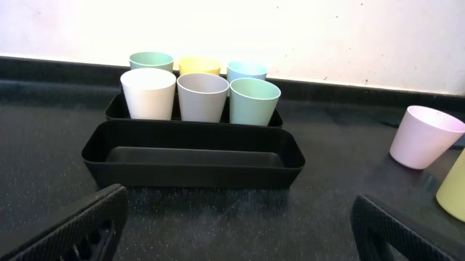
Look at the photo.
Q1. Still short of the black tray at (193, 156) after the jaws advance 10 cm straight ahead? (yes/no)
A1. Yes.

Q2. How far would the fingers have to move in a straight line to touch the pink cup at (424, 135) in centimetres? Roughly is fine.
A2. 38 cm.

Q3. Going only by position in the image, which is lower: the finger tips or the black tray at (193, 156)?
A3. The finger tips.

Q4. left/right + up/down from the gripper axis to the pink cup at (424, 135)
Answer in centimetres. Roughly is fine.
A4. Right by 27 cm, down by 8 cm.

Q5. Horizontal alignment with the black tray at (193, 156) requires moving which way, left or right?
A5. Left.

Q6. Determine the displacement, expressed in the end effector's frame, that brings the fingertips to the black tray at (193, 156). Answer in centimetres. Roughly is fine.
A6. Left by 6 cm, down by 11 cm, forward by 21 cm.

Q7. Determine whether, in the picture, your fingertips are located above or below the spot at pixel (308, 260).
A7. Above.

